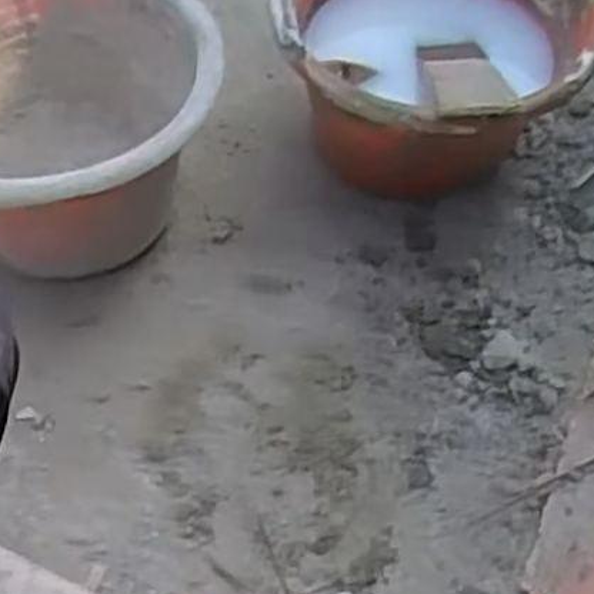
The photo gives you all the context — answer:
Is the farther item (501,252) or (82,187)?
(501,252)

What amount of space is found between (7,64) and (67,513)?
350 millimetres

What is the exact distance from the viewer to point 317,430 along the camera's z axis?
754mm

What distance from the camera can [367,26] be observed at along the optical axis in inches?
35.73

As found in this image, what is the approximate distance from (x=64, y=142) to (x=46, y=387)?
8.82 inches

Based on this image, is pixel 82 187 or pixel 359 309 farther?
pixel 359 309

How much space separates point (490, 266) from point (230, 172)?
21.6 cm

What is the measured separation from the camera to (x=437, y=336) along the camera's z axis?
80.0cm

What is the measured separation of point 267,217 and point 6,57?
9.40 inches

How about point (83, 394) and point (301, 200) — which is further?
point (301, 200)

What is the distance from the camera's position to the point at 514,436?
754mm

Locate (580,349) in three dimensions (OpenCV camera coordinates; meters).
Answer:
(0.203, 0.037, 0.796)

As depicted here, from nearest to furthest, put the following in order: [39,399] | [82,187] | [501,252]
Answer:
[82,187] → [39,399] → [501,252]

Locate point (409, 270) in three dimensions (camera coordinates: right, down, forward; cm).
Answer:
(8.4, -2.0, 82.7)

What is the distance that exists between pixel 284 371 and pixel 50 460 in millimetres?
173

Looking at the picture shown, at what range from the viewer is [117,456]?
741 millimetres

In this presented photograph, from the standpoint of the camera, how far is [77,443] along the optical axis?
29.25 inches

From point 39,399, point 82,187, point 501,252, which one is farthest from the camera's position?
point 501,252

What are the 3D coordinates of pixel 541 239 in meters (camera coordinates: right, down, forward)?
(0.190, -0.045, 0.855)

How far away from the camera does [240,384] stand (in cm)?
76.8

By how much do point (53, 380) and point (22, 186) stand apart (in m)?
0.16

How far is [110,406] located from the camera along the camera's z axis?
0.76 metres

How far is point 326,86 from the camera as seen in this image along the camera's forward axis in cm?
72.9
